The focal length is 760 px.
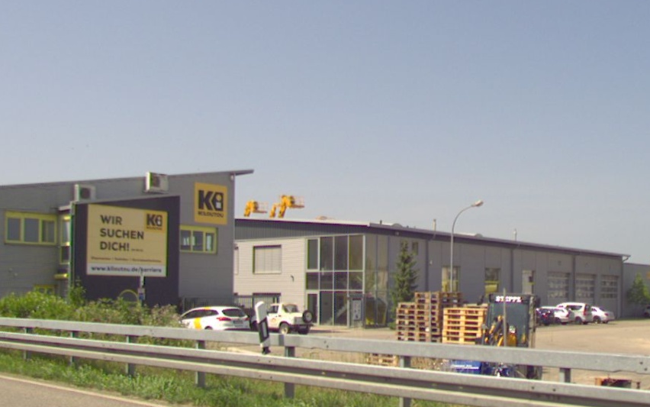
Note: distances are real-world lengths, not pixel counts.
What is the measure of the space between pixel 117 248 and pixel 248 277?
20.9 m

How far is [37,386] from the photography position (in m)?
11.9

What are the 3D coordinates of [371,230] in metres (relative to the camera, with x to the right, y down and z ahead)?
(3.09, 1.73, 49.28)

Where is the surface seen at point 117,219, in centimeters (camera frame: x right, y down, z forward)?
(-932, 78, 3566)

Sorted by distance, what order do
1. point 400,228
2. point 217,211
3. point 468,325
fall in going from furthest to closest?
point 400,228
point 217,211
point 468,325

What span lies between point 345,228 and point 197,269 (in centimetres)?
1267

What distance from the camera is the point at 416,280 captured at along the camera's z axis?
47.4 meters

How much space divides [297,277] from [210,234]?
11031mm

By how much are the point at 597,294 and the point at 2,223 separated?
58276mm

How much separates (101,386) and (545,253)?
196ft

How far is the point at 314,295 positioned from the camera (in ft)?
168

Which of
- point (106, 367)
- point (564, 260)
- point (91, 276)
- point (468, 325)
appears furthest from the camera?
point (564, 260)

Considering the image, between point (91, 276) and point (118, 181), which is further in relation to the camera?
point (118, 181)

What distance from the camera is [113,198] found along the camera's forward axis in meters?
37.2

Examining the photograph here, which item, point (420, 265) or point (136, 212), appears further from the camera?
point (420, 265)

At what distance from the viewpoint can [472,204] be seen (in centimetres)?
4512

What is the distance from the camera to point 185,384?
40.2 ft

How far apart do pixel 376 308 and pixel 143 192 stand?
58.4 feet

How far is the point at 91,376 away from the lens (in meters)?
12.3

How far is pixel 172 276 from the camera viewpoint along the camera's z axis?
3762cm

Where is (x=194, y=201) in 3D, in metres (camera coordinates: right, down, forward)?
(-6.64, 0.00, 40.15)

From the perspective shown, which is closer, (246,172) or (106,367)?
(106,367)

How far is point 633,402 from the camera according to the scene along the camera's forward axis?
12.7 metres
